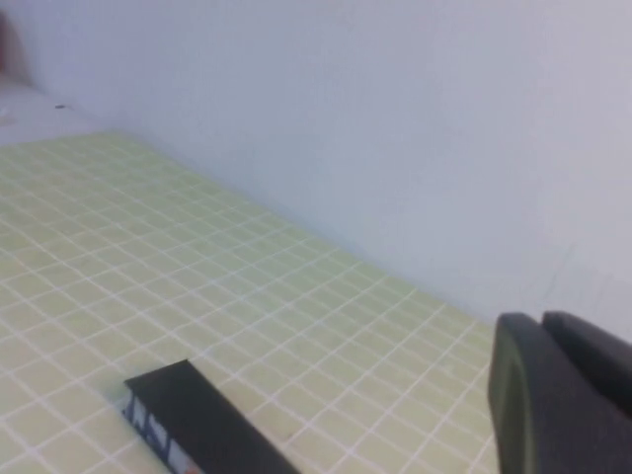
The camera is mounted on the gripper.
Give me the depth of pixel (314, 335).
70.6 centimetres
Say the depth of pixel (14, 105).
110.6 centimetres
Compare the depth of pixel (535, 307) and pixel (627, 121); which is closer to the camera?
Pixel (627, 121)
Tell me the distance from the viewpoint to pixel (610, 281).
70.3 centimetres
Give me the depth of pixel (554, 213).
71.3 centimetres
